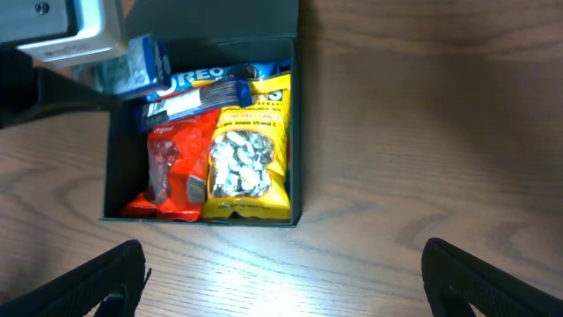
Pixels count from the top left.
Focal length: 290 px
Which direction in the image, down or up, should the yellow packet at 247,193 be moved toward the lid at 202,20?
up
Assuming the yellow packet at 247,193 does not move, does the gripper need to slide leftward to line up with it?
Yes
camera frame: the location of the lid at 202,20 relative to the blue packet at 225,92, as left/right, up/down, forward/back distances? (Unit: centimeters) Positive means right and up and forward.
[-2.7, 7.9, 1.4]
